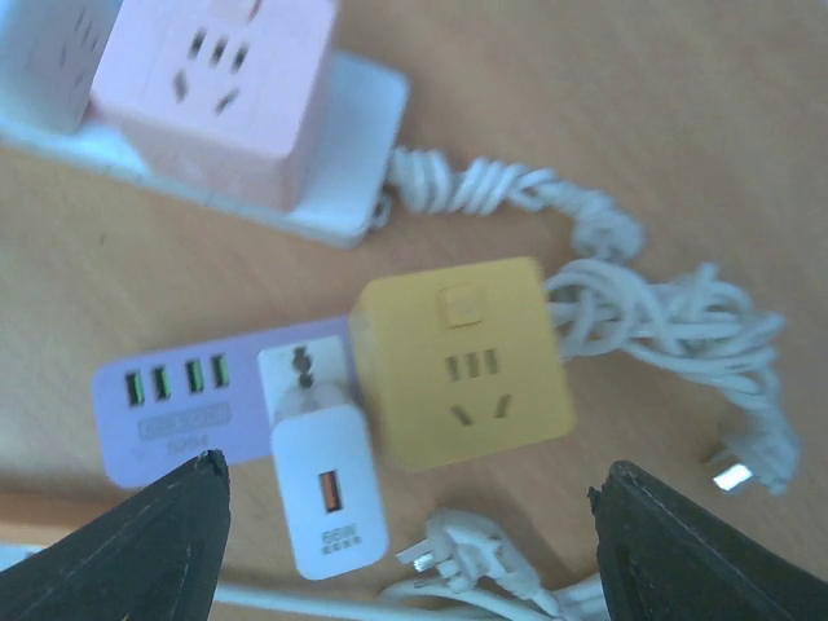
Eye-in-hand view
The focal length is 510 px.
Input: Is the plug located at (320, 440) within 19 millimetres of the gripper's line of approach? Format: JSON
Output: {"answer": false}
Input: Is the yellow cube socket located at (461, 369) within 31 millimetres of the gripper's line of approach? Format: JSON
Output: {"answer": true}
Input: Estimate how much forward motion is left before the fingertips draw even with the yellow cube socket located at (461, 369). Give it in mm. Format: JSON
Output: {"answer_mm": 60}
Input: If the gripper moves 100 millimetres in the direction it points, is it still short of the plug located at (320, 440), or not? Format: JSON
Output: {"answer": false}
